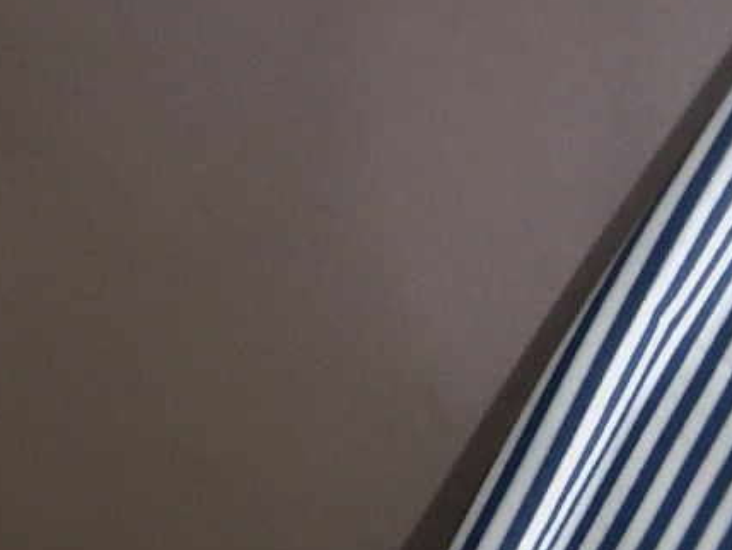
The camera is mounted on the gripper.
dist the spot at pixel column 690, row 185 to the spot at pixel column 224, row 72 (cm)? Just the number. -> 9.7
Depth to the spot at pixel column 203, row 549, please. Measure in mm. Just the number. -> 153
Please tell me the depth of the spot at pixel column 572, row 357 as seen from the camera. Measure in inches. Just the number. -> 6.3
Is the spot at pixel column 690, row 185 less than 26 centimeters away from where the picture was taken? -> yep
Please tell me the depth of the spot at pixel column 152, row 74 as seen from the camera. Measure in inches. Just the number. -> 6.4
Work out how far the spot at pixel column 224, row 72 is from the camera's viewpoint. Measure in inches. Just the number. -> 6.4
